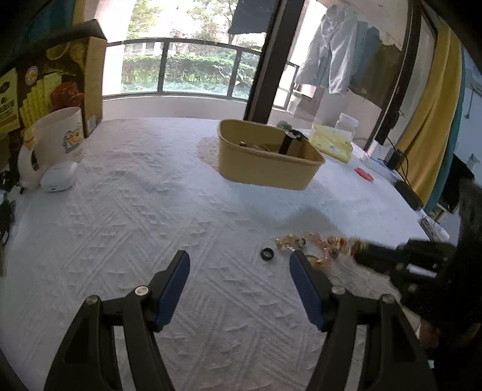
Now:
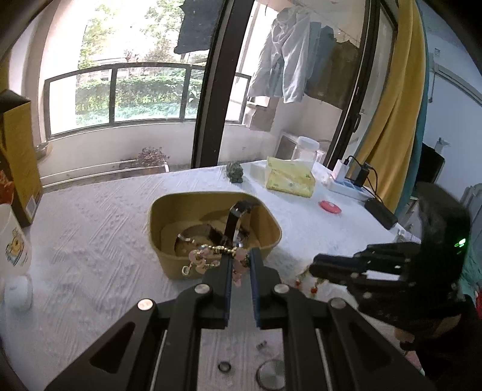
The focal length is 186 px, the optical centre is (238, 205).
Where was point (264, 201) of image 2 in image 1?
hidden
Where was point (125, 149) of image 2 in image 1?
hidden
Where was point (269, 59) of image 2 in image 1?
[318, 51]
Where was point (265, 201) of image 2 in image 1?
hidden
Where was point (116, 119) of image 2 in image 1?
[164, 89]
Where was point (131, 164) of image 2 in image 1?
hidden
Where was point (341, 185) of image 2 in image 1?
[375, 162]
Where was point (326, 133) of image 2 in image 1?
[363, 132]
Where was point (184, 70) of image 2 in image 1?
[233, 53]
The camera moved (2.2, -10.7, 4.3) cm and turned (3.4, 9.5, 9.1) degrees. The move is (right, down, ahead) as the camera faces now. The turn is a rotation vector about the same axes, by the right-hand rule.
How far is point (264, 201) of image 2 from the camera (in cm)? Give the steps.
Match in image 1: hidden, so can't triangulate
Estimated depth ≈ 38.7 cm
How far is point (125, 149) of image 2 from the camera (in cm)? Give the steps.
Match in image 1: hidden, so can't triangulate
Estimated depth ≈ 152.1 cm
